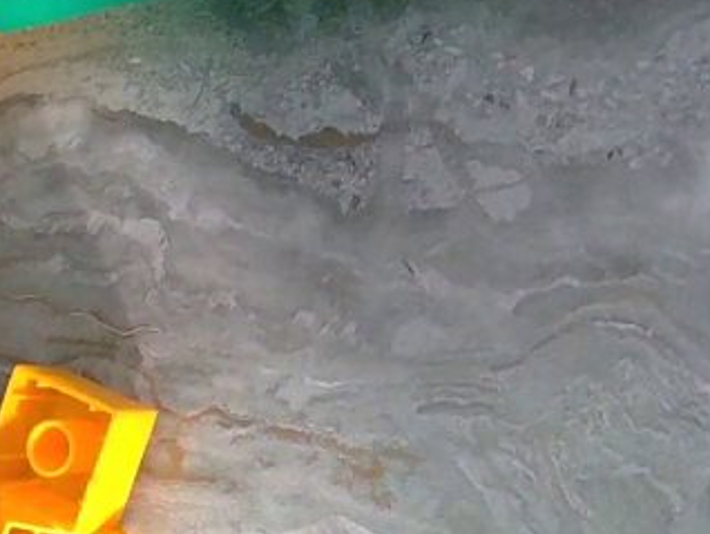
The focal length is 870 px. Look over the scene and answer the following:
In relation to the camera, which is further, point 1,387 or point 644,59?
point 1,387

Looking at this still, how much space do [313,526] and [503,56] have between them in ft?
0.388

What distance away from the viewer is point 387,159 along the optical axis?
21.2cm

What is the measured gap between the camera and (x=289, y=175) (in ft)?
0.716

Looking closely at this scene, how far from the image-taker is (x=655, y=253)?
191mm

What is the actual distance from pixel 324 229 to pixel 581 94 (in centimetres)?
6.6

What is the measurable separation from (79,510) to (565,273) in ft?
0.406

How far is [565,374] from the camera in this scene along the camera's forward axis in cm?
19.3

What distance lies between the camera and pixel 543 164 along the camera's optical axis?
0.201m

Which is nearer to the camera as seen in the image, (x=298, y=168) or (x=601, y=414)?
(x=601, y=414)

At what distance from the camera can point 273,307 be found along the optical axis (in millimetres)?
214

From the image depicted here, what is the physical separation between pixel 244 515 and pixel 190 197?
8.2 centimetres

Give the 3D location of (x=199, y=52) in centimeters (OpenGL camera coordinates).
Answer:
(-4.1, 5.6, -23.1)

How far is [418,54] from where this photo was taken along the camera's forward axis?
21.3cm

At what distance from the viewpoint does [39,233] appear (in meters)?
0.237

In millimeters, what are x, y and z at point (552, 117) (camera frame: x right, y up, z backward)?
(44, 33, -202)

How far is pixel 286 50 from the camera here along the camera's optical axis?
0.733 ft

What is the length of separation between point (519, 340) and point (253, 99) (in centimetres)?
9.0

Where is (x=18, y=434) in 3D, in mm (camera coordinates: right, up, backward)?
(-82, -41, -206)

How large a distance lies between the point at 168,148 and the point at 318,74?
0.044 meters

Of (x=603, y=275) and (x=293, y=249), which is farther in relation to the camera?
(x=293, y=249)
